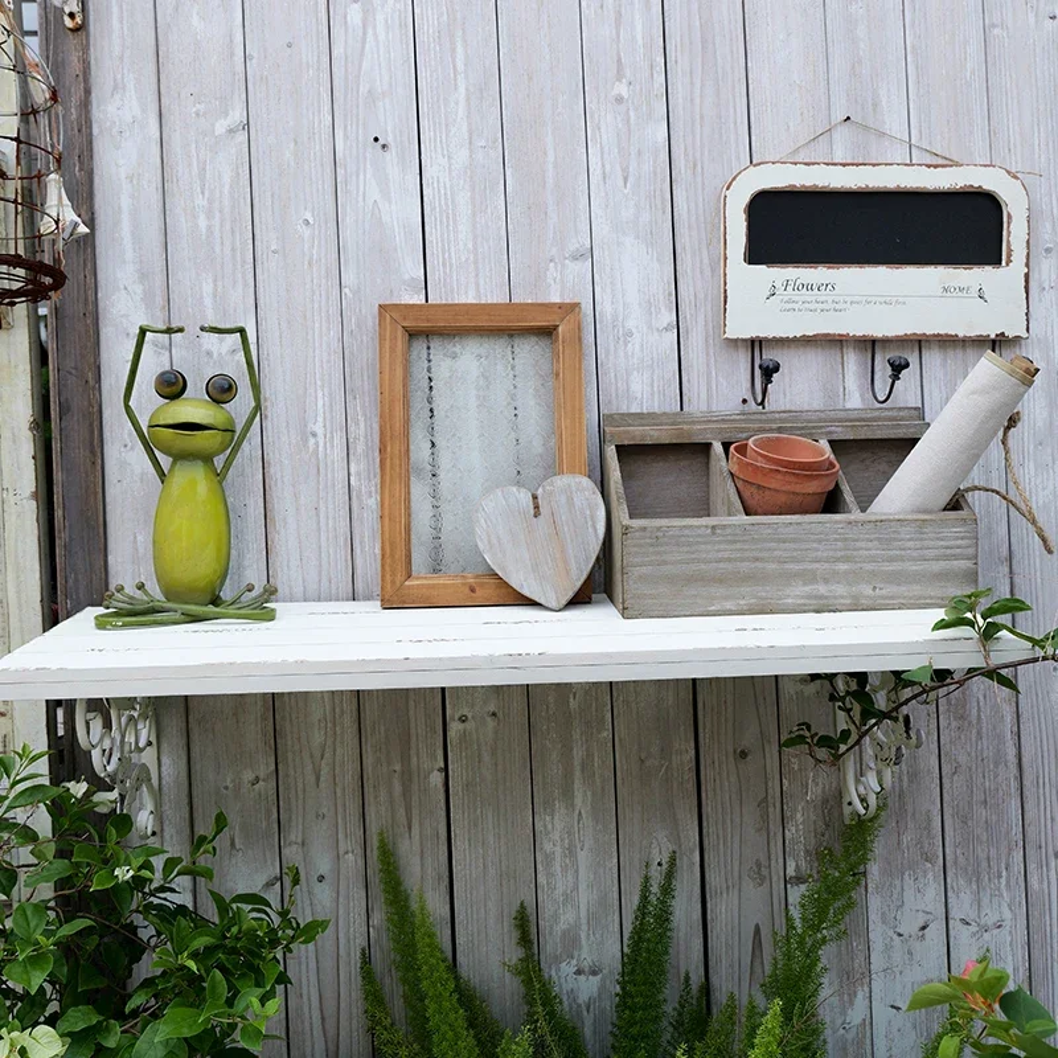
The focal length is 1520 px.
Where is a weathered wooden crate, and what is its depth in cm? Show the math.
Pixel: (773, 554)
Opposite edges: (609, 507), (976, 538)
Apparent size = sqrt((976 - 609)^2 + (538 - 507)^2) = 368 px
Real size: about 35.6 cm
Distance = focal length * real size / apparent size = 1520 * 35.6 / 368 = 147.0 cm
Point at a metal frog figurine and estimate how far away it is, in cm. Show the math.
Pixel: (191, 499)
Opposite edges: (183, 623), (201, 327)
Apparent size = sqrt((201 - 183)^2 + (623 - 327)^2) = 297 px
Real size: about 29.9 cm
Distance = focal length * real size / apparent size = 1520 * 29.9 / 297 = 153.0 cm
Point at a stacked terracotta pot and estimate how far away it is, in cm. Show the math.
Pixel: (782, 474)
Opposite edges: (728, 464), (836, 480)
Apparent size = sqrt((836 - 728)^2 + (480 - 464)^2) = 109 px
Real size: about 10.8 cm
Distance = focal length * real size / apparent size = 1520 * 10.8 / 109 = 150.6 cm
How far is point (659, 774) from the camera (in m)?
1.674
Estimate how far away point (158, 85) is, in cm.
161.8
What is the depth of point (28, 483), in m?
1.610
